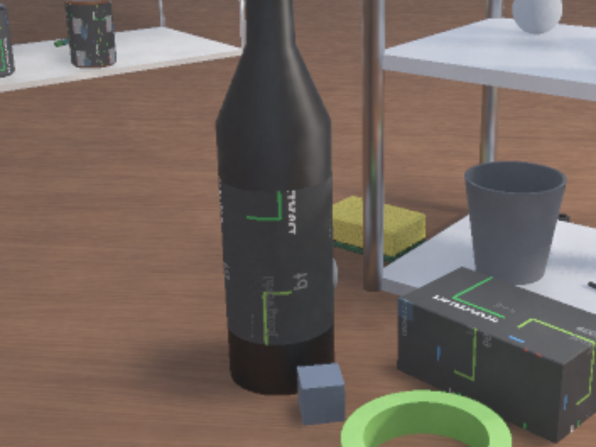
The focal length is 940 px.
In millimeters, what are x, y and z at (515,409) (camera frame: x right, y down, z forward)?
(142, 121, 605)

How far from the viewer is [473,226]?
30.65 inches

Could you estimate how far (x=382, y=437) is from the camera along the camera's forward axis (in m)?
0.597

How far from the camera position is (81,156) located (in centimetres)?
118.0

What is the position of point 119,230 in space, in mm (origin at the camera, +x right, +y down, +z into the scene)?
(-176, 6, 950)

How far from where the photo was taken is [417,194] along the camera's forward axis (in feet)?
3.351

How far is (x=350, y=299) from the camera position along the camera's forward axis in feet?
2.591

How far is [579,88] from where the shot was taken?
634 mm

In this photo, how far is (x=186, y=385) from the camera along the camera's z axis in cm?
67.4

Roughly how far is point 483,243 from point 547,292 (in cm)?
6.6

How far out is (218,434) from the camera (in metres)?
0.616

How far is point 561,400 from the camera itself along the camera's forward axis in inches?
22.70

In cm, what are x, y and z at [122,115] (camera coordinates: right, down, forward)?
(-24.7, -15.3, 135.3)
